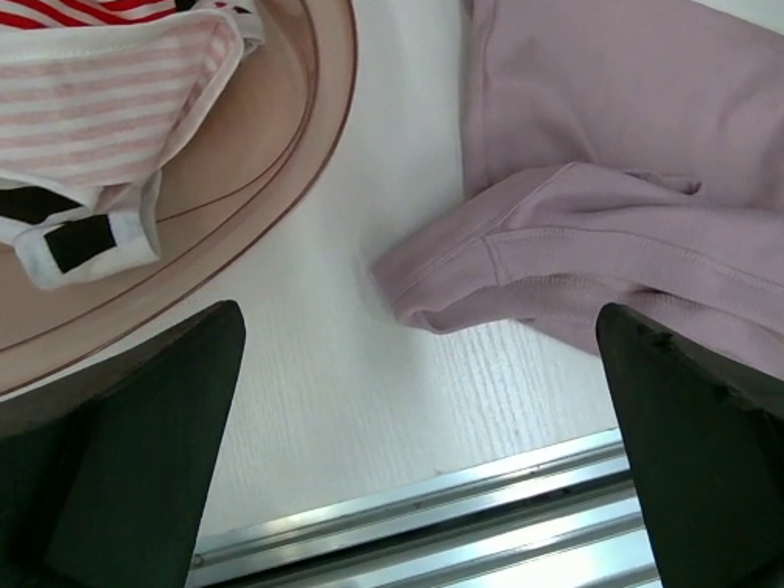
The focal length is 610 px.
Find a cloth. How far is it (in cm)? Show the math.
Position in the image: (59, 122)
Edges: (76, 28), (105, 274)
Span in pixels = √((105 - 76)² + (274 - 28)²) = 248 px
Real span ≈ 10.7 cm
Depth = focal length × real span / span in pixels = 610 × 10.7 / 248 = 26.3 cm
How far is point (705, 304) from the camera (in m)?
0.311
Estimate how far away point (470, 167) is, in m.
0.353
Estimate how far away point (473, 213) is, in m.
0.319
